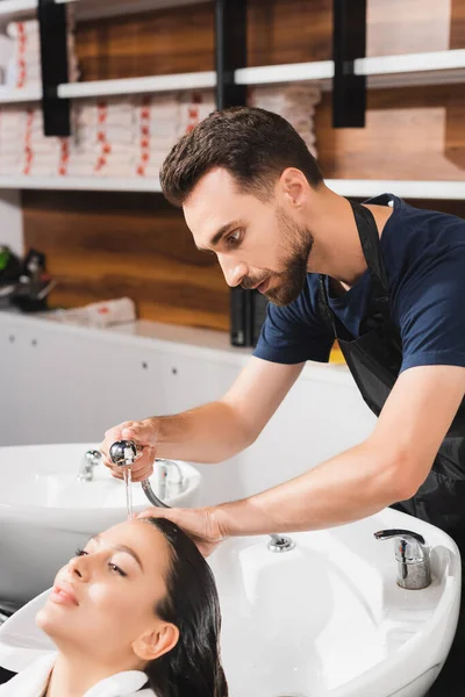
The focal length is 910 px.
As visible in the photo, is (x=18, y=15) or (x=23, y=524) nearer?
(x=23, y=524)

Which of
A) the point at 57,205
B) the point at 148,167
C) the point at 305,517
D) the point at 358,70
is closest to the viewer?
the point at 305,517

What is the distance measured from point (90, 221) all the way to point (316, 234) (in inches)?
91.0

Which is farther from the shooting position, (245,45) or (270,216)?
(245,45)

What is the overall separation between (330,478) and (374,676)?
27 centimetres

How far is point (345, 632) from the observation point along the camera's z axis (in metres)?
1.34

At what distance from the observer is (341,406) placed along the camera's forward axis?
256 cm

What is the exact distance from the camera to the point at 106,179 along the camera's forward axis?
10.0ft

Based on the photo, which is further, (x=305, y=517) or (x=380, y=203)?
(x=380, y=203)

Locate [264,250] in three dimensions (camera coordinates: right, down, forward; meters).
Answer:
(0.05, -0.15, 1.39)

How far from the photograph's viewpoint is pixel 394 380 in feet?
5.10

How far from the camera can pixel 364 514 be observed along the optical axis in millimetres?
1237

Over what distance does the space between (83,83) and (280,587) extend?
7.25 ft

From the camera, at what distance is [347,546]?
1.47 metres

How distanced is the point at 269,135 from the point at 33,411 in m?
2.24

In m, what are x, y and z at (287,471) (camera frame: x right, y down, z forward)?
(0.16, 0.36, 2.71)

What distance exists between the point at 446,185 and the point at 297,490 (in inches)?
51.7

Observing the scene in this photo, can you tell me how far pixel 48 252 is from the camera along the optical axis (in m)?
3.82

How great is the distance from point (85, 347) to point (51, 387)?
24 centimetres

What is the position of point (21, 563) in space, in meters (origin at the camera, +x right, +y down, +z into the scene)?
(-0.36, 0.36, 1.54)

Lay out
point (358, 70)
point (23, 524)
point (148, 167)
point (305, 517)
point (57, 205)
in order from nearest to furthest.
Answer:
point (305, 517), point (23, 524), point (358, 70), point (148, 167), point (57, 205)

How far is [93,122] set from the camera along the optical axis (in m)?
3.13

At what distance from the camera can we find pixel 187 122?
2859mm
